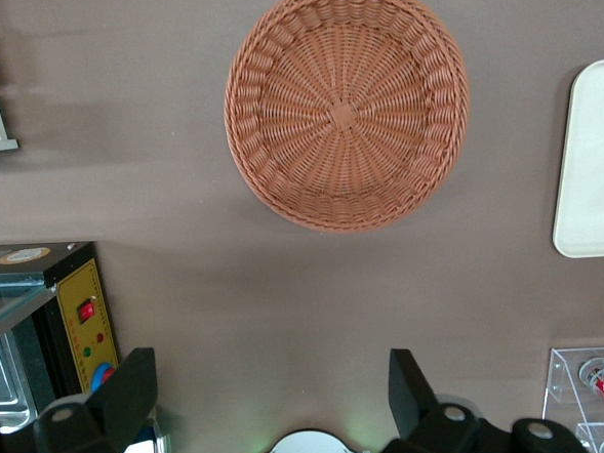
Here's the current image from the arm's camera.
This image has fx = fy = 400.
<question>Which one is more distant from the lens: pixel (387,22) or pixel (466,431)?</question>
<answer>Pixel (387,22)</answer>
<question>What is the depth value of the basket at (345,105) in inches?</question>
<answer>20.1 in</answer>
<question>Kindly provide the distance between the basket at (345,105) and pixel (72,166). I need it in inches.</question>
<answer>15.4 in</answer>
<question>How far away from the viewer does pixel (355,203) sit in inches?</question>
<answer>21.2 in</answer>
